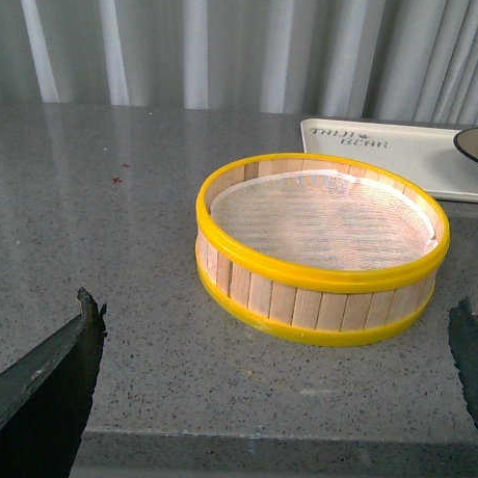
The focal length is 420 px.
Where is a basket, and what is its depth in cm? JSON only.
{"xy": [313, 306], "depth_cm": 28.9}
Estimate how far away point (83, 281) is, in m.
0.357
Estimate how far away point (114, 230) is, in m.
0.426
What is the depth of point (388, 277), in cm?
28.2
